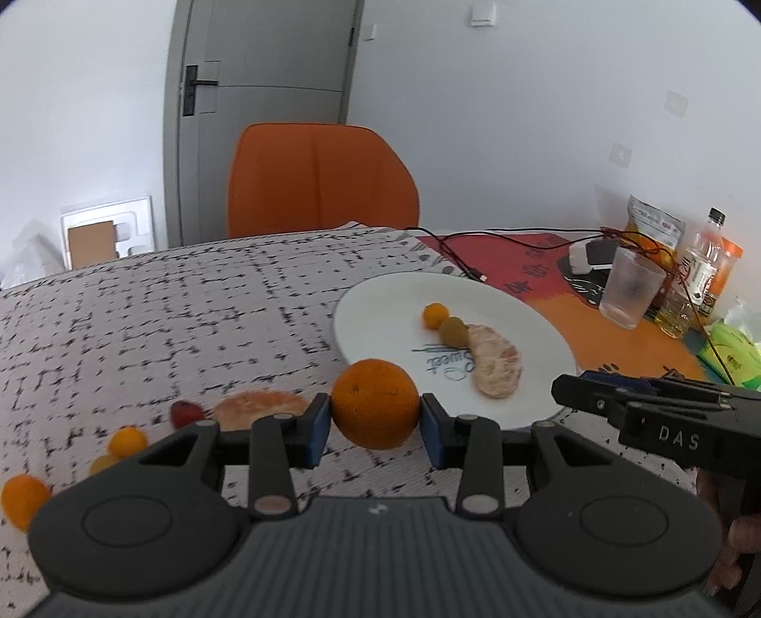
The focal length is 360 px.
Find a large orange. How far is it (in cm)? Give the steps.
Position in the image: (374, 400)
Endpoints: (373, 449), (378, 359)
Size in the image = √((378 − 373)² + (449 − 359)²) = 90 px
Real size ≈ 3.5 cm
Distance from the camera = focal length × real size / size in the image = 360 × 3.5 / 90 = 14.0 cm
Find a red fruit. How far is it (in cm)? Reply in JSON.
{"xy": [183, 412], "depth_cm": 19.5}
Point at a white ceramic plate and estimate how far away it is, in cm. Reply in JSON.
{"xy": [376, 320], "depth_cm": 31.4}
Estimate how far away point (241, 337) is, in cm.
28.8
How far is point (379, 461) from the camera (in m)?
0.213
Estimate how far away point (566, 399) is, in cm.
17.3
